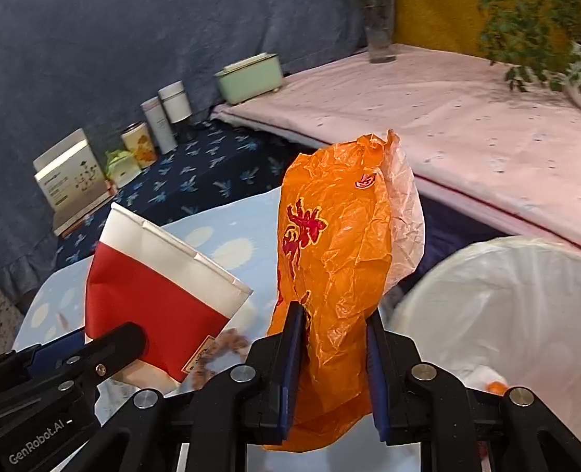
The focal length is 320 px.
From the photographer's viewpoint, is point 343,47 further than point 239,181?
Yes

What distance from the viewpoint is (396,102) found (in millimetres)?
601

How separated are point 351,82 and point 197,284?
2.638 ft

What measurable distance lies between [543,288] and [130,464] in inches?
15.13

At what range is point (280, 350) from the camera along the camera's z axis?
0.09 meters

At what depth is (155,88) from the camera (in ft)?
2.98

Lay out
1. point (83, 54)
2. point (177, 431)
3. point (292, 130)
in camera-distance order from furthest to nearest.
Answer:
point (83, 54) → point (292, 130) → point (177, 431)

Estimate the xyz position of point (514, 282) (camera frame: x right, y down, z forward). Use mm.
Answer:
(244, 53, 291)

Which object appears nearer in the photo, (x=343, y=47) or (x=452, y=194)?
(x=452, y=194)

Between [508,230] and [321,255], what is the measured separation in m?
0.29

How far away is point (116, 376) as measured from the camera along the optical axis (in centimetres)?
13.9

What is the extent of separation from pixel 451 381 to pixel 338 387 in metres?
0.04

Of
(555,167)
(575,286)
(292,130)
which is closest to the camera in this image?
(575,286)

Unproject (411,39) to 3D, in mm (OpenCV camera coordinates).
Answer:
(423, -732, 977)

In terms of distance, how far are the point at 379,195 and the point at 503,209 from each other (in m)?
0.27

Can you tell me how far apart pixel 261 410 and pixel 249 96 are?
0.96 meters

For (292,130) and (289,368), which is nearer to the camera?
(289,368)

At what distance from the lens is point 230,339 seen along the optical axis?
1.025 feet

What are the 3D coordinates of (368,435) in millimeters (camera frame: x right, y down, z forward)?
(53, 148, 202)

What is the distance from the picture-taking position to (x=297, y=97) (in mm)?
805

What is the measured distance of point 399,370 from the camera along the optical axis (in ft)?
0.25

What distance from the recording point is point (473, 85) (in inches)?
22.94

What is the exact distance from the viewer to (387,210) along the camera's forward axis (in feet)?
0.35
